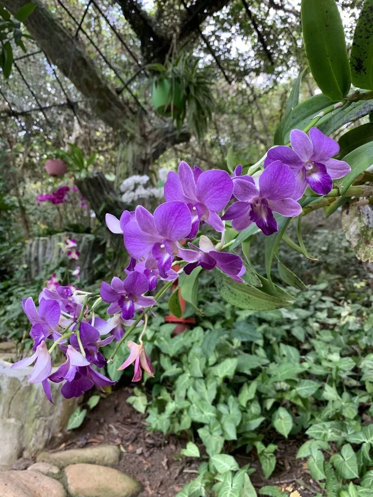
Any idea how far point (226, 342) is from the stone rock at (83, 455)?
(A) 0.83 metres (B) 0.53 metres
B
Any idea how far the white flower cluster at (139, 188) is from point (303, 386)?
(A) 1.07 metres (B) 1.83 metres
A
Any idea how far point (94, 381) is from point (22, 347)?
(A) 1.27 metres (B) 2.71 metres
A
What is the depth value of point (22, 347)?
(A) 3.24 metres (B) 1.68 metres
B
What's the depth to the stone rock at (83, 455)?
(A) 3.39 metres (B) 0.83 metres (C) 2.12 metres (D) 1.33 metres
D
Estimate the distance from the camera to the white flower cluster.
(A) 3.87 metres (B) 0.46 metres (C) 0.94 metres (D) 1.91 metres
D
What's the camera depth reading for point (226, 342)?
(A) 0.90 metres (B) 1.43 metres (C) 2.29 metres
B
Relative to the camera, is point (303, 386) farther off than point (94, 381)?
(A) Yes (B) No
A
